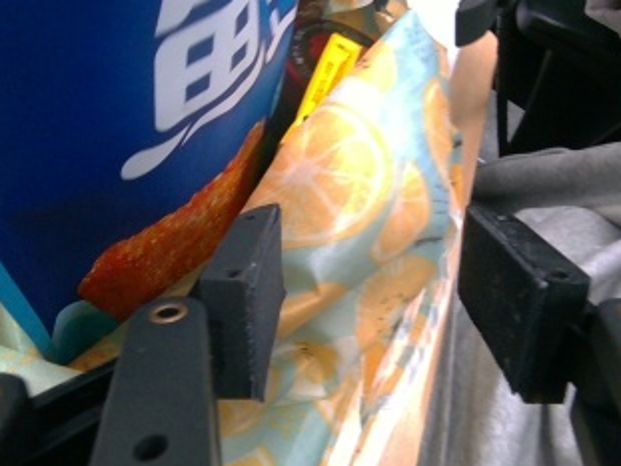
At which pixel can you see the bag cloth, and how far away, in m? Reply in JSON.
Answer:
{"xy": [346, 195], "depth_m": 0.126}

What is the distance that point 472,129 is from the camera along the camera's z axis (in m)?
0.363

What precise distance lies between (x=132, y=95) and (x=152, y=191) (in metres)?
0.028

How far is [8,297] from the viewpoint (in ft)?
0.244

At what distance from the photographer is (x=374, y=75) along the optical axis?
137 mm

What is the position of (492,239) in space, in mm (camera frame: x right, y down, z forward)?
(39, 1, 91)

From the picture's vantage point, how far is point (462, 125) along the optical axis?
1.176 ft

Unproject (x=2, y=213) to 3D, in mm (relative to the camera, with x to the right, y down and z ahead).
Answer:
(-42, -3, 60)

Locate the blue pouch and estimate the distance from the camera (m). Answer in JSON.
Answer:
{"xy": [56, 115], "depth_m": 0.057}

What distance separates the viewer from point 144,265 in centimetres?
11.4

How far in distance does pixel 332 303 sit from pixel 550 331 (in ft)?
0.221

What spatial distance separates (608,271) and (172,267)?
0.248m

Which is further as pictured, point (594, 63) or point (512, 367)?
point (594, 63)

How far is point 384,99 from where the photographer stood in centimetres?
13.5

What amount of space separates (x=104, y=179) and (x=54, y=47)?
1.10 inches

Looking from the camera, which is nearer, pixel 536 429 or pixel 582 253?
pixel 536 429

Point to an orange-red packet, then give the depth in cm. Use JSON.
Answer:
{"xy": [166, 243], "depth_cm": 11.4}

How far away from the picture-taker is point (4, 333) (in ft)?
0.294

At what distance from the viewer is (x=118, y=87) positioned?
0.063 m

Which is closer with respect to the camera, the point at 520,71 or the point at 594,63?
the point at 594,63
